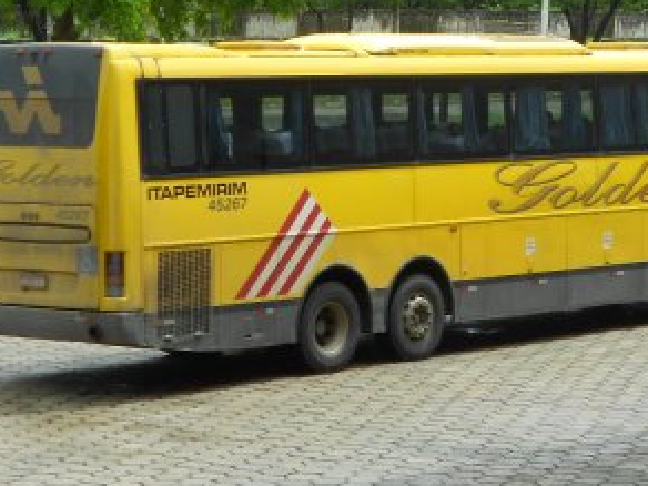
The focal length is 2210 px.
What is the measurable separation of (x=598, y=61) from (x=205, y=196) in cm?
568

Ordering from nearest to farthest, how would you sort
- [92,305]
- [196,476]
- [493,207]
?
[196,476] < [92,305] < [493,207]

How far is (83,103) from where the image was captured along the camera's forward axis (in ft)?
57.7

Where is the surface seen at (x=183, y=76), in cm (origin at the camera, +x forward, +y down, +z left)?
(1804, -136, 115)

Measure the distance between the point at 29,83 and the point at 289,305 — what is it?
2874 mm

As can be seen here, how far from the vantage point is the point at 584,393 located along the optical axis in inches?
703

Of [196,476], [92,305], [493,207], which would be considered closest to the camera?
[196,476]

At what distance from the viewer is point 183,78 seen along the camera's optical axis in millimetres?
18044

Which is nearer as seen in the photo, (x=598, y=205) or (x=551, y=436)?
(x=551, y=436)

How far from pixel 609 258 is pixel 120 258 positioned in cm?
637

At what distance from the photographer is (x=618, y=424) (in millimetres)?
16236

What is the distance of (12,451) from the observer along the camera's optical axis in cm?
1502

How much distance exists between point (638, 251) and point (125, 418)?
293 inches

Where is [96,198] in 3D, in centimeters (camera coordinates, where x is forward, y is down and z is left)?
(1741, -35, 179)

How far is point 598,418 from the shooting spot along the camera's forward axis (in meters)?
16.6

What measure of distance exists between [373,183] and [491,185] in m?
1.59

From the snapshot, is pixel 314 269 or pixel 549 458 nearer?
pixel 549 458

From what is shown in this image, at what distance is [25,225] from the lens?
17798 millimetres

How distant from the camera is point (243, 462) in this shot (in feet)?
48.2

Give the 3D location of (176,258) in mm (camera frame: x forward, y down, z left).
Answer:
(17742, 124, 1181)

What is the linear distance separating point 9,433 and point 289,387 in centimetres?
320

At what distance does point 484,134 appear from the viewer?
20.8m

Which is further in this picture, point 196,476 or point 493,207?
point 493,207
